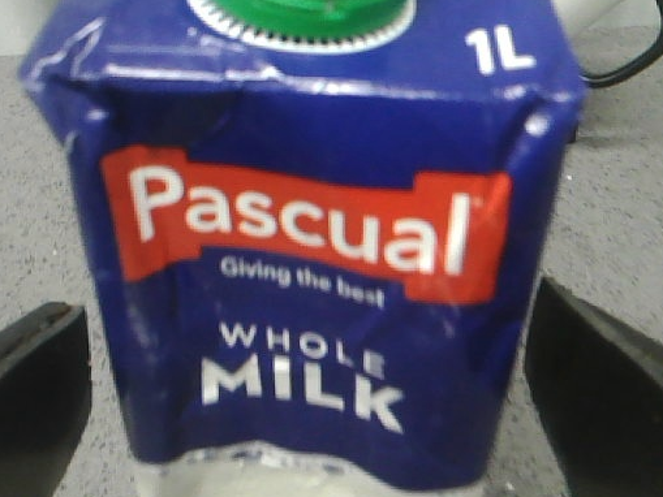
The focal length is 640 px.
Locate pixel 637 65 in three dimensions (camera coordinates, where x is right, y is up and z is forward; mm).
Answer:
(159, 95, 333)

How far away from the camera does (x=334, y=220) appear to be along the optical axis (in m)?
0.088

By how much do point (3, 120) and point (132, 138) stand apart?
413mm

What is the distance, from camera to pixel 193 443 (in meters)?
0.123

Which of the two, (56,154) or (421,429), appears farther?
(56,154)

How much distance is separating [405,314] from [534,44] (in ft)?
0.137

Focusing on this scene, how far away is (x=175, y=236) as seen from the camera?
94 millimetres

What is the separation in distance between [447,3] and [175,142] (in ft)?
0.137

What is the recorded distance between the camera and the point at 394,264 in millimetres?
91

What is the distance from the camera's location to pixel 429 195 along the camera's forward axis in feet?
0.274

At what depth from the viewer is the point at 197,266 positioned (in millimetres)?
98

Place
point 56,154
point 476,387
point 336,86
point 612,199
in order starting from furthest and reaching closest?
point 56,154, point 612,199, point 476,387, point 336,86

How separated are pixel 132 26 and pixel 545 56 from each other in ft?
0.176

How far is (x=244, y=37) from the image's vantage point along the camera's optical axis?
0.263ft

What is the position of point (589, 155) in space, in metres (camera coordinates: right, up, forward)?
(0.157, 0.057, 0.395)

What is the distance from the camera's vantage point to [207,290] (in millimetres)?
101

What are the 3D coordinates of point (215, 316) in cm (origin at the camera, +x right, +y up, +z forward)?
(-1.9, -1.1, 10.5)

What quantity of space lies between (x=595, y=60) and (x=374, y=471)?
17.74 inches

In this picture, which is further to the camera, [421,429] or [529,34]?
[421,429]

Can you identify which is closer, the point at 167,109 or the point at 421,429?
the point at 167,109

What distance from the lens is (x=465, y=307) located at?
94mm

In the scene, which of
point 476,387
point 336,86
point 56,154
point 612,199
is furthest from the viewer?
point 56,154
